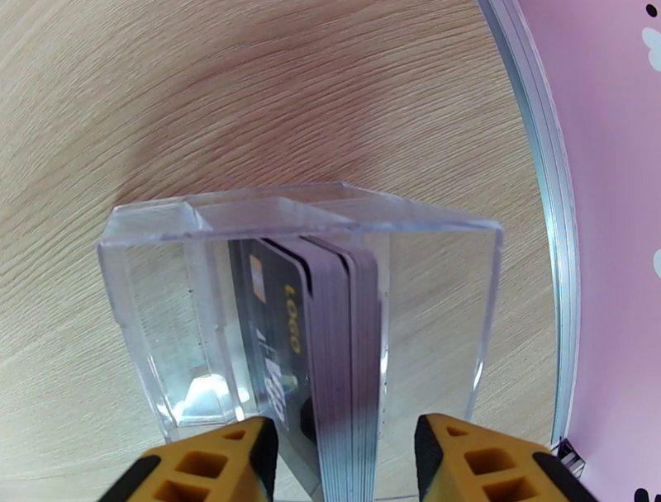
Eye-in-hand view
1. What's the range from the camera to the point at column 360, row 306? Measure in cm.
Roughly 6.9 cm from the viewpoint.
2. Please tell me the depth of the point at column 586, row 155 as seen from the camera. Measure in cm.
The point at column 586, row 155 sits about 18.0 cm away.
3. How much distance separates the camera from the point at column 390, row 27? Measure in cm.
Its depth is about 11.1 cm.
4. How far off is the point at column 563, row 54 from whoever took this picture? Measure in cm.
Somewhere near 15.0 cm.
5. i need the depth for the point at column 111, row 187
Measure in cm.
10.8 cm from the camera.
